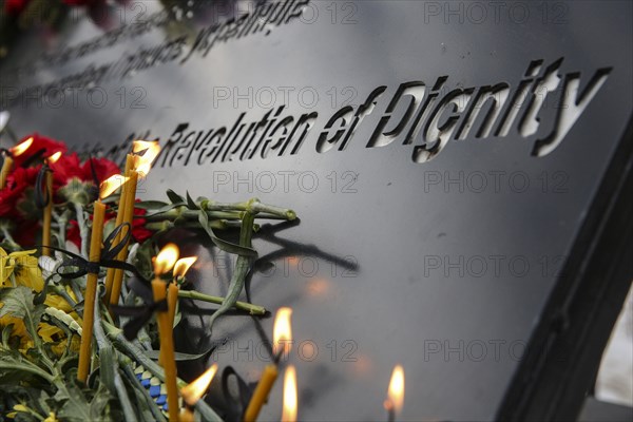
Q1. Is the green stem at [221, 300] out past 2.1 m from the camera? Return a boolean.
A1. false

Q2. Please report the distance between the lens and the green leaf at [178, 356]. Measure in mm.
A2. 855 mm

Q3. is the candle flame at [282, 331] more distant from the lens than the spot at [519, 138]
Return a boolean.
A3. false

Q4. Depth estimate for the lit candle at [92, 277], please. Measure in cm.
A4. 83 cm

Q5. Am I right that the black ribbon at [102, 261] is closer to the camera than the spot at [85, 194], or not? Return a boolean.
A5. true

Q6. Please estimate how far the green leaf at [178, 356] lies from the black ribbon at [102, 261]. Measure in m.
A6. 0.10 m

